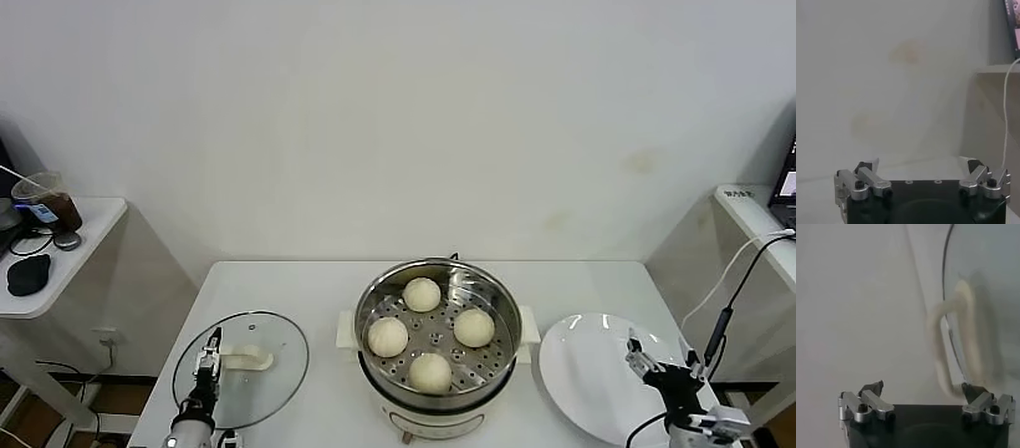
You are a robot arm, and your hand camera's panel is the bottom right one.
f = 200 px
<question>Estimate how far from the lens the surface at (843,355) is. In millimeters, please. Roughly is fine. Digits only.</question>
<answer>547</answer>
<question>Find out if the surface at (985,283) is farther than 400 mm from the camera</question>
<answer>no</answer>
<question>How far is the surface at (909,363) from me, looking through this camera? In millimeters, please. Roughly is fine. Digits only.</question>
<answer>576</answer>
<question>Tell me the distance from the camera to the surface at (815,332). In millimeters, please. Roughly is fine. Digits only.</question>
<answer>526</answer>
